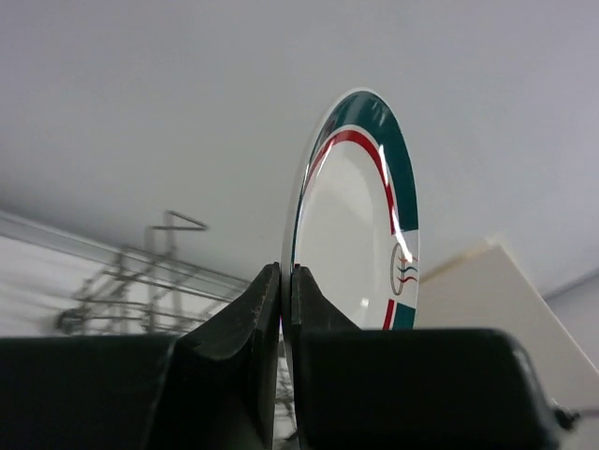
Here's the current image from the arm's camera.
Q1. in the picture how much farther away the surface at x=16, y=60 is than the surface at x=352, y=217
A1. 0.188 meters

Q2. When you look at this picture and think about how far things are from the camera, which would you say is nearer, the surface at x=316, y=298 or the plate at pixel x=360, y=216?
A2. The surface at x=316, y=298

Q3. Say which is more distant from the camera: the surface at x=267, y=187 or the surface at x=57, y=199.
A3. The surface at x=267, y=187

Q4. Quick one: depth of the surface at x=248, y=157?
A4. 0.630 meters

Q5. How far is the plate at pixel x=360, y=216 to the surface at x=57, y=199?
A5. 0.538 meters

